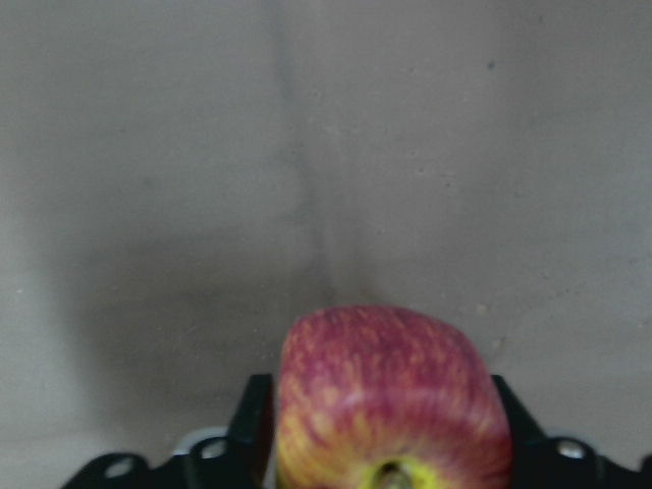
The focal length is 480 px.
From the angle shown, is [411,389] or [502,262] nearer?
[411,389]

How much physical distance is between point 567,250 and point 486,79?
62mm

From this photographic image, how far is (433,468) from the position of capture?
0.348ft

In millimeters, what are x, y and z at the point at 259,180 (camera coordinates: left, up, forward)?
(24, 20, 154)

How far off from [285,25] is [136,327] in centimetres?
11.2

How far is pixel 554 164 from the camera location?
0.152m

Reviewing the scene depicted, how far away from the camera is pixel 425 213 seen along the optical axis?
0.156 m

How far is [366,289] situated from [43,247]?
0.361 feet

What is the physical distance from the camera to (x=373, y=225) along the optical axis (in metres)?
0.157

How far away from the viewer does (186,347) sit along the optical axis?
168mm

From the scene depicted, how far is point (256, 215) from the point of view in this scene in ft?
0.514

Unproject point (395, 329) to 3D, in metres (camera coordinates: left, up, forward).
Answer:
(-0.015, -0.021, 0.116)

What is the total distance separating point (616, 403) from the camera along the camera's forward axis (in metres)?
0.171

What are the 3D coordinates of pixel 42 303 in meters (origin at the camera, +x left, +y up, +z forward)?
(0.102, -0.021, 0.165)

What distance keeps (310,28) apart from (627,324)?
0.144 metres

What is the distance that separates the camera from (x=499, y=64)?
14.5 centimetres

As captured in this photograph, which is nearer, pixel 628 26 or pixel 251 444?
pixel 251 444

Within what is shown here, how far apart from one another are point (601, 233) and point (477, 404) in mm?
85

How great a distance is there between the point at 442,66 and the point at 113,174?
0.361ft

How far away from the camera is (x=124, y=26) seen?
14.4 cm

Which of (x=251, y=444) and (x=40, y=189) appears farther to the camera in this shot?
(x=40, y=189)

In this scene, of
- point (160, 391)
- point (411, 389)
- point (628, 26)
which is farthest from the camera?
point (160, 391)

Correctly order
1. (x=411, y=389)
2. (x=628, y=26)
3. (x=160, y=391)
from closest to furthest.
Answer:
(x=411, y=389)
(x=628, y=26)
(x=160, y=391)
